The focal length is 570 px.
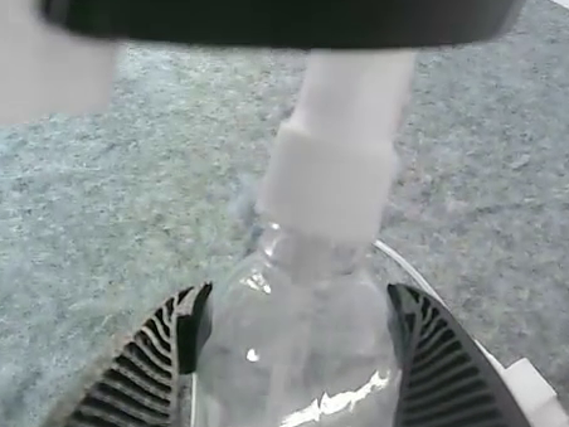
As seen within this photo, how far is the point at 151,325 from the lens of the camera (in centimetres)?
10.8

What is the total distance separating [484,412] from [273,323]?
0.042 metres

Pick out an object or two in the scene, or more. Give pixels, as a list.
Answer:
- clear bottle (287, 387)

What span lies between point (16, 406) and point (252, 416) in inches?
6.11

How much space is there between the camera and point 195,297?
0.390 ft

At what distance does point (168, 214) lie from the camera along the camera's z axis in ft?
0.932

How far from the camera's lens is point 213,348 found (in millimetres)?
116

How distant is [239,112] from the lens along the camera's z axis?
1.076 ft

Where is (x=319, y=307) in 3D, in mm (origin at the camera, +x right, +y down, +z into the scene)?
(7, 18, 113)

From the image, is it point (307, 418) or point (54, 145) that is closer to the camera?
point (307, 418)

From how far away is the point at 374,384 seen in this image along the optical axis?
11.6cm

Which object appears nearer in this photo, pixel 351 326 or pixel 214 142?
pixel 351 326

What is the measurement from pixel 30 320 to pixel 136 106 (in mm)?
136

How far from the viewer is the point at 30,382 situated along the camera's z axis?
23.9cm

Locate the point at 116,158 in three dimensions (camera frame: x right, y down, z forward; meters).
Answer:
(-0.090, -0.030, 0.309)

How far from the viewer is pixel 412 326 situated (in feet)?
0.365

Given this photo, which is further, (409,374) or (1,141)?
(1,141)

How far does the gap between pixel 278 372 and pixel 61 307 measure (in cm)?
17.1
